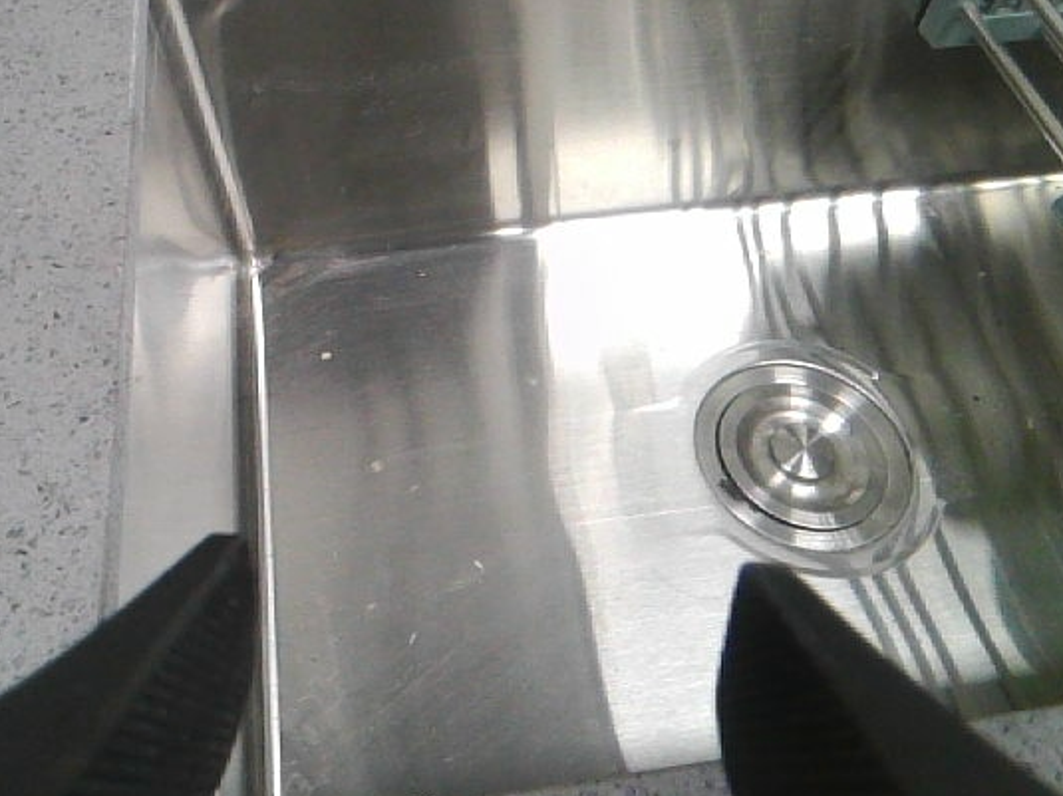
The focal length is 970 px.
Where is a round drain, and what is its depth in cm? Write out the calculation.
Position in the image: (807, 455)
Edge pixels: (698, 454), (911, 446)
Span in pixels = sqrt((911 - 698)**2 + (454 - 446)**2) = 213 px
Actual span ~ 11.2 cm
Distance = focal length * actual span / span in pixels = 970 * 11.2 / 213 = 51.0 cm
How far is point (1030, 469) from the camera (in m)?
0.505
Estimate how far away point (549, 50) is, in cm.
47.2
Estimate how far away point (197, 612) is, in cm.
9.4
